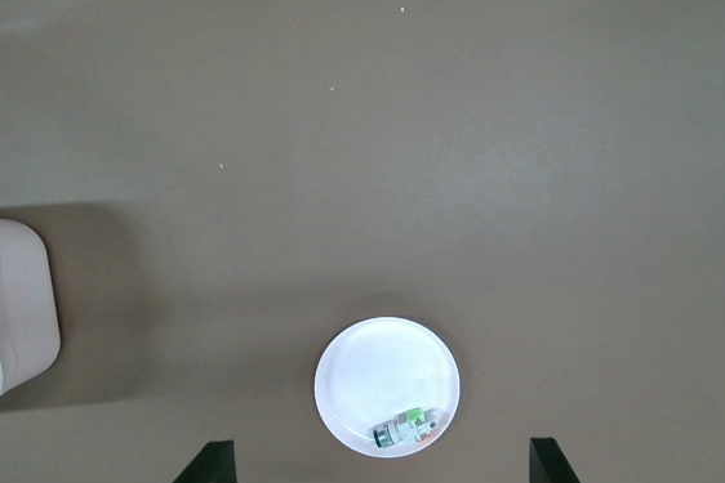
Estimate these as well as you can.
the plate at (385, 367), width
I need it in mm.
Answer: 185 millimetres
